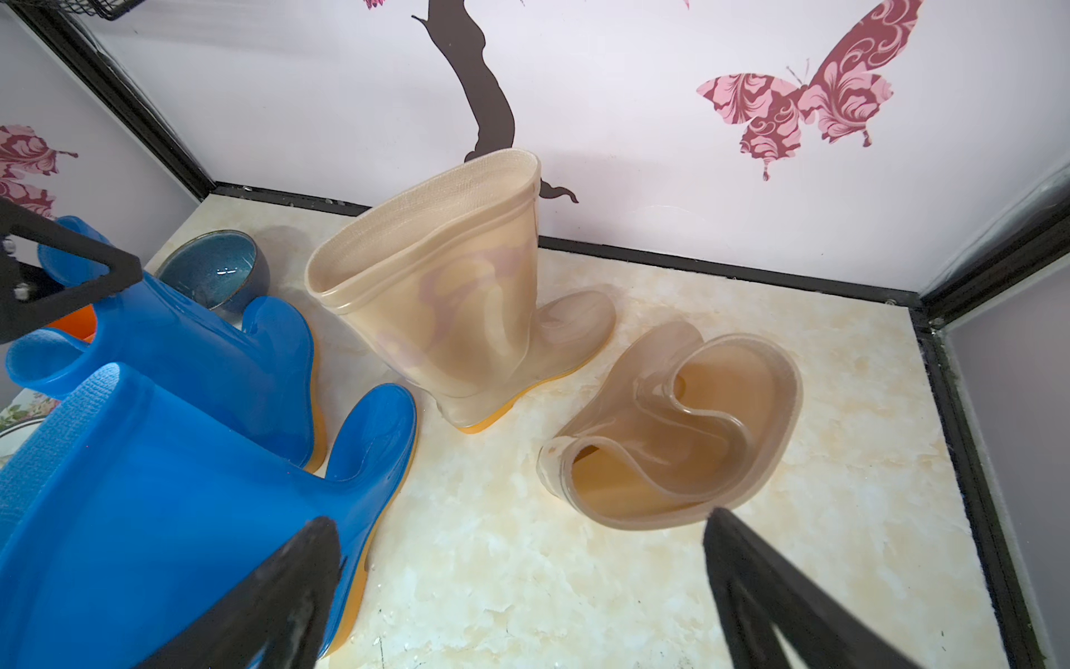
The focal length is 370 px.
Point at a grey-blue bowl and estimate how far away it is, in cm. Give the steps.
Position in the image: (217, 268)
Edge pixels: (182, 245), (264, 294)
Size in the image = sqrt((264 - 182)^2 + (294 - 245)^2) = 96 px
True size: about 14.0 cm
Depth = focal length * true size / size in the image = 370 * 14.0 / 96 = 54.0 cm
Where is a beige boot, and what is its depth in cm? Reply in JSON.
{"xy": [425, 272], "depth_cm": 24.4}
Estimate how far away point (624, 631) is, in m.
0.343
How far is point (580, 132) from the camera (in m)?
0.472
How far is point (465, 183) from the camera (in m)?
0.254
